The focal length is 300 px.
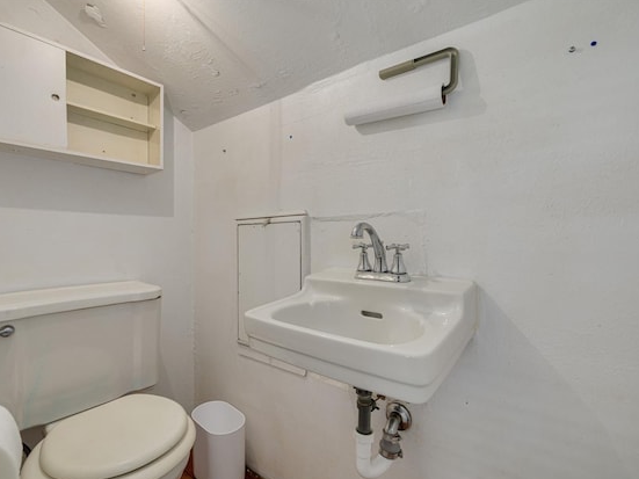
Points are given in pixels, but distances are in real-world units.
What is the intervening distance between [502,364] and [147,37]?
5.26 ft

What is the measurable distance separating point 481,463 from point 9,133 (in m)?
1.70

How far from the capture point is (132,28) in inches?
43.1

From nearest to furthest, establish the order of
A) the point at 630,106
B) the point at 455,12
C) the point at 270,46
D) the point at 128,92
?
the point at 630,106 < the point at 455,12 < the point at 270,46 < the point at 128,92

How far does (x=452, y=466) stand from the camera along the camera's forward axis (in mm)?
840

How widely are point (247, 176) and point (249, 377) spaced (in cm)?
90

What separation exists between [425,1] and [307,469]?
156 cm

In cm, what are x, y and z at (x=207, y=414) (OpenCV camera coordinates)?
(-52, 80, 134)

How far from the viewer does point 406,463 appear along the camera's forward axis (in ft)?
2.97

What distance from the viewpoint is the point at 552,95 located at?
729 mm

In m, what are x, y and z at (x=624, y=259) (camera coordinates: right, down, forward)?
(0.66, 0.04, 0.66)

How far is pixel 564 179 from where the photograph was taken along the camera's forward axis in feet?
2.35

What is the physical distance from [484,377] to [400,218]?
495 mm

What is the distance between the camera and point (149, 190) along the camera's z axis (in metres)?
1.40

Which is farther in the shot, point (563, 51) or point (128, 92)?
point (128, 92)

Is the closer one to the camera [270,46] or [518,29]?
[518,29]

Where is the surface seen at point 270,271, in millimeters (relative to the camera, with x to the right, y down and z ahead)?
(-206, 135, 1228)

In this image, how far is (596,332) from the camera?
686 mm

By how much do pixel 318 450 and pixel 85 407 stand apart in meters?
0.84

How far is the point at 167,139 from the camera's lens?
1481 millimetres

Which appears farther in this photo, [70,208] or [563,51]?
[70,208]

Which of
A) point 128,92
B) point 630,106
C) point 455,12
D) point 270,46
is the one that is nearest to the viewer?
point 630,106

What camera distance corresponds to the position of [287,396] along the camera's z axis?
3.85 ft
